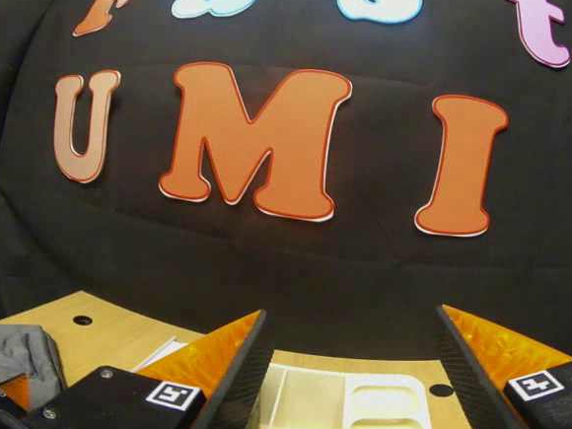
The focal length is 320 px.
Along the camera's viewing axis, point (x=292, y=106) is 538 mm out.
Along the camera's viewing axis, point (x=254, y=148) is 568 mm out.
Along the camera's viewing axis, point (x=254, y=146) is 567 mm out.
